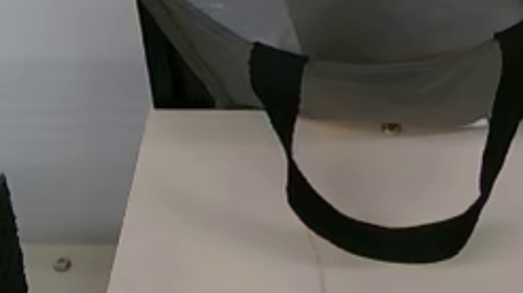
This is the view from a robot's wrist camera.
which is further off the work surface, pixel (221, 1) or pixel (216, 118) pixel (221, 1)
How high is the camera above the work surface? 40 centimeters
